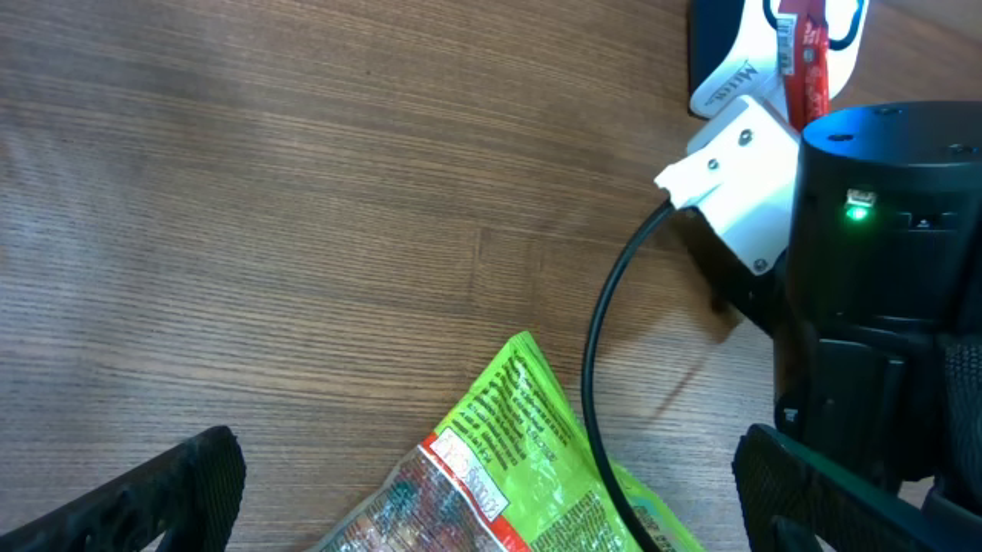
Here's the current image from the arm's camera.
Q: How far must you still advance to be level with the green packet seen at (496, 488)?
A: 88 millimetres
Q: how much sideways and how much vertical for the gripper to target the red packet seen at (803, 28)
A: right: 181 millimetres; up: 76 millimetres
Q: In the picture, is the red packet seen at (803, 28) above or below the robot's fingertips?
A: above
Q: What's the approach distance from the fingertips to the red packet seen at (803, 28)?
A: 252 millimetres
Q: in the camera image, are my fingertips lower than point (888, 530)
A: no
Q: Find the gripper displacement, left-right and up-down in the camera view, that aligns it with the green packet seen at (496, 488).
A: right: 2 millimetres; down: 111 millimetres
